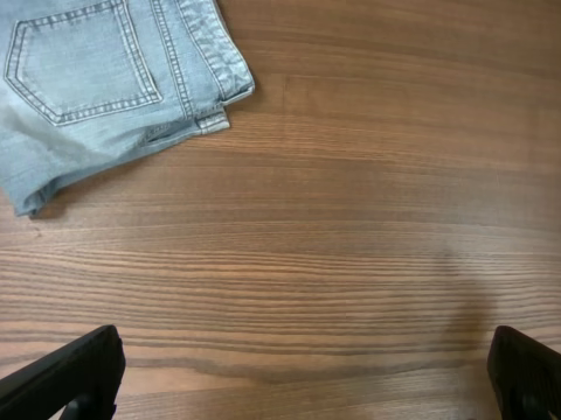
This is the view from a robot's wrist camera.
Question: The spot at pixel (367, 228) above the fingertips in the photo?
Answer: Yes.

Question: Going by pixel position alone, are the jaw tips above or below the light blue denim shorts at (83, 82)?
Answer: In the picture, the jaw tips are below the light blue denim shorts at (83, 82).

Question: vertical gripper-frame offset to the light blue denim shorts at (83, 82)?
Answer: It's 2.2 cm up.

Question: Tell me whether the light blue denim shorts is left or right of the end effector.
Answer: Going by the photo, left.

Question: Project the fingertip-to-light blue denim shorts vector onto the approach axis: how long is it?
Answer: Approx. 33.0 cm.

